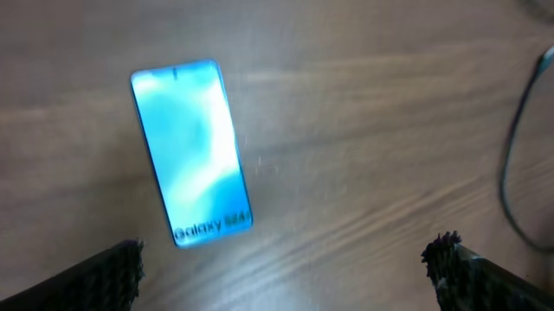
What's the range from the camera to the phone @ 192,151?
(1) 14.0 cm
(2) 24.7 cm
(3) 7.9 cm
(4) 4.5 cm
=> (2)
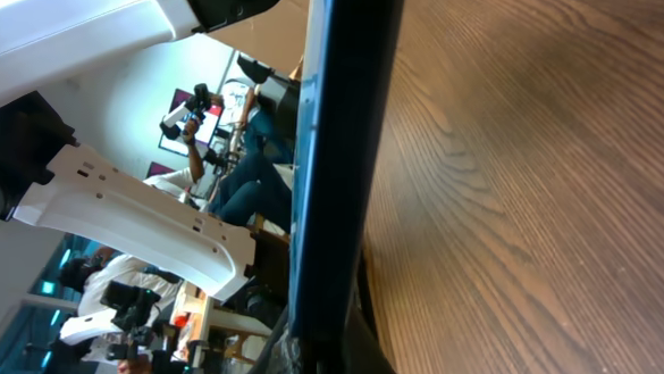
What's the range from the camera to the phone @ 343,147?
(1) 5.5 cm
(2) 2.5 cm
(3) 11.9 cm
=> (1)
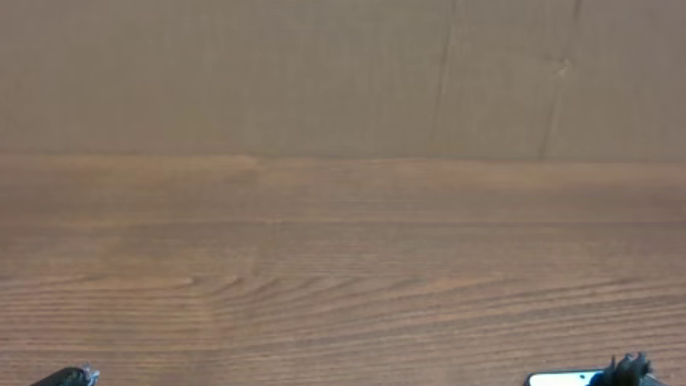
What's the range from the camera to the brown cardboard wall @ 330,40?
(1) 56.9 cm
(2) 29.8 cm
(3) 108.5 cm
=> (1)
